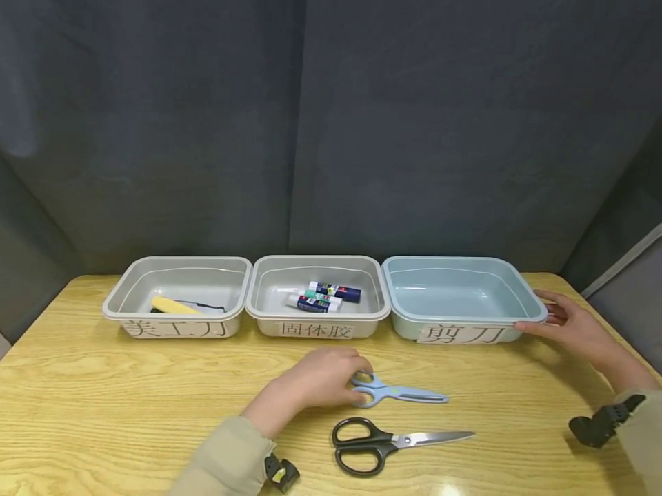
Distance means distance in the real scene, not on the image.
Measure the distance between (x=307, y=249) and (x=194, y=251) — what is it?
0.218m

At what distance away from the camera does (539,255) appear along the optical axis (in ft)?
2.230

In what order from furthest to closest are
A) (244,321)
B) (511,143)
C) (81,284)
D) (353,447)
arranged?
(81,284) > (244,321) > (511,143) > (353,447)

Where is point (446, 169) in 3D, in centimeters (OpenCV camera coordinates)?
(17.2, -13.2, 53.3)

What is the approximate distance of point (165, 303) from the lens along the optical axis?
56.6 cm

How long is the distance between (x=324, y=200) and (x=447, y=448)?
40.5 cm

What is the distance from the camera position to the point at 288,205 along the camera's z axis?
0.567 meters

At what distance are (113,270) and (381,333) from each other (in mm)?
569

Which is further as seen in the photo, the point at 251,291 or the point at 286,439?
the point at 251,291

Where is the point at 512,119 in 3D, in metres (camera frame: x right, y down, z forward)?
(0.241, -0.193, 0.483)

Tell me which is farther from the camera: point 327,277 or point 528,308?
point 327,277

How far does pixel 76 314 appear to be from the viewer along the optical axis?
58.4cm

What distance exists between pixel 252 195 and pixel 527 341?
513mm

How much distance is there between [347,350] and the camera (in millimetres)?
454

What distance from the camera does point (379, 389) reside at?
47.5 centimetres

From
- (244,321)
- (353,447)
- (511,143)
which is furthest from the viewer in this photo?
(244,321)

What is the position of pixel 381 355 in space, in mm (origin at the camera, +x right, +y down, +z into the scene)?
(75, 184, 531)

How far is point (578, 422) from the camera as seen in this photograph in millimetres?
419

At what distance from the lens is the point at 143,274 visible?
0.582 metres

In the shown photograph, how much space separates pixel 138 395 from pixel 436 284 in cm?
51.6

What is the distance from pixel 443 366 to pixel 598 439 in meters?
0.175

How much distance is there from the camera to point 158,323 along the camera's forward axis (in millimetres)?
505

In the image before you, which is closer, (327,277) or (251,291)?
(251,291)
